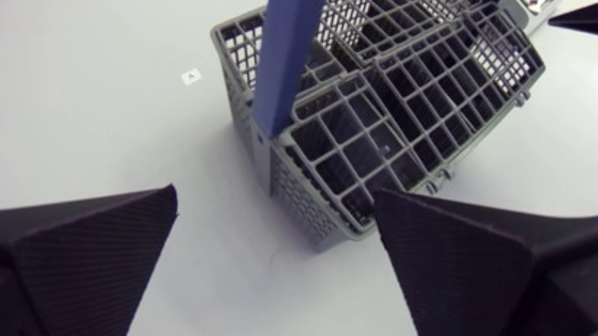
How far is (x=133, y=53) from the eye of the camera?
0.310 meters

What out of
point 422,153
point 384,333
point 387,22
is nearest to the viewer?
point 422,153

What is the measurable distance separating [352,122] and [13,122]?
1.182ft

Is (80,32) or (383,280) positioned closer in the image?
(383,280)

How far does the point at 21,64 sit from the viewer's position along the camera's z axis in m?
0.291

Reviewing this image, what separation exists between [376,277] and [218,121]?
0.195 metres

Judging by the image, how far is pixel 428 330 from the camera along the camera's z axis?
7.4cm

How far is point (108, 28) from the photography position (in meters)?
0.319

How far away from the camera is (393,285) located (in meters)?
0.259

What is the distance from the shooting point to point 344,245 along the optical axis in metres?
0.267

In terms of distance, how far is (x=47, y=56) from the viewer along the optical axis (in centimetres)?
29.9

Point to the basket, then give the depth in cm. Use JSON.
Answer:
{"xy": [395, 92], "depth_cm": 17.8}

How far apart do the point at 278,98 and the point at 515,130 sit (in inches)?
12.59

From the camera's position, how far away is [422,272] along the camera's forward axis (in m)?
0.078

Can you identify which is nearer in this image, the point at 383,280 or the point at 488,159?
the point at 383,280

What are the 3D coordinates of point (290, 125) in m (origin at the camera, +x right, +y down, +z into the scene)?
(-0.004, -0.021, 0.164)

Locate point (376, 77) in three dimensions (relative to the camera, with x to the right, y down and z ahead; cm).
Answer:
(4.5, -5.1, 18.3)

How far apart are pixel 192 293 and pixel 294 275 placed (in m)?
0.082
